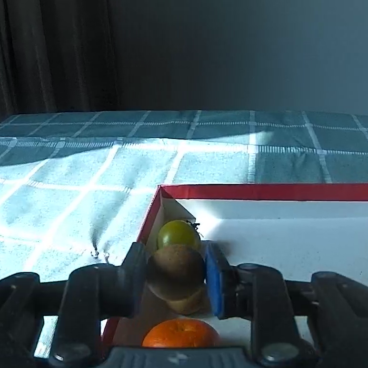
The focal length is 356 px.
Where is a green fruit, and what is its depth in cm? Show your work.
Pixel: (178, 234)
Edges: (157, 234), (199, 236)
Span in pixels = √((199 - 157)² + (236 - 234)²) = 42 px
Physical span ≈ 3.2 cm
Depth = focal length · physical span / span in pixels = 356 · 3.2 / 42 = 27.1 cm
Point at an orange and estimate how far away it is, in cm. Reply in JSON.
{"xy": [181, 333], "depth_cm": 17.6}
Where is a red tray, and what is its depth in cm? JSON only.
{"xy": [306, 191], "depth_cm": 30.7}
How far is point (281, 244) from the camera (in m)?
0.28
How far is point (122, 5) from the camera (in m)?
1.18
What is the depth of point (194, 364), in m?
0.06
